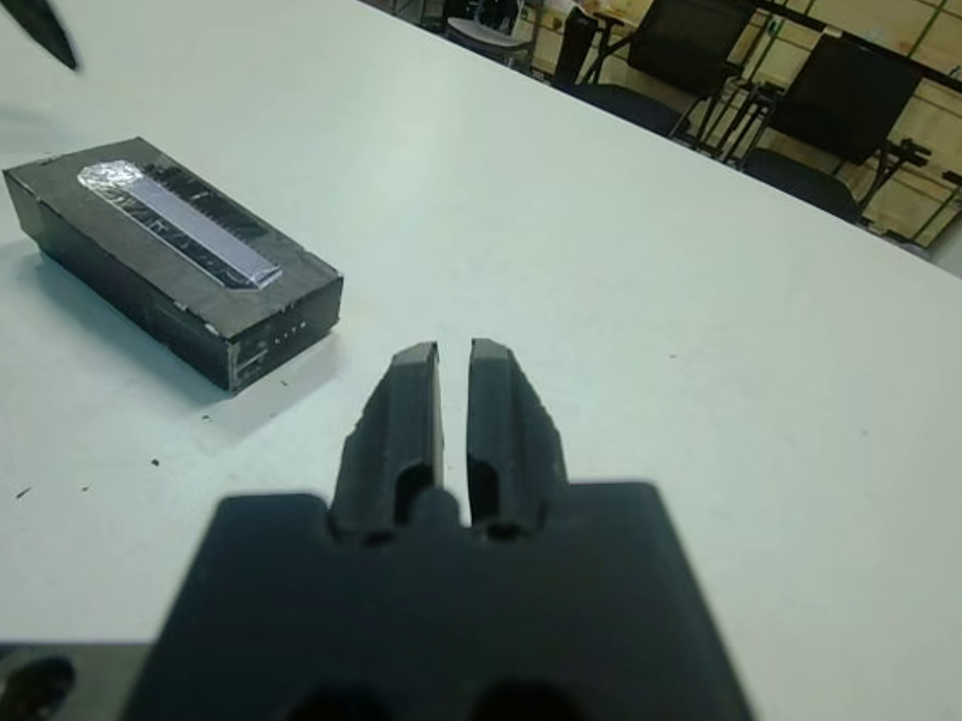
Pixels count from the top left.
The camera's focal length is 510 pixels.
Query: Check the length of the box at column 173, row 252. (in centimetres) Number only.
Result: 12.3
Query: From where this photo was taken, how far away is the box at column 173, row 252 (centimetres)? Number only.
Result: 17.9
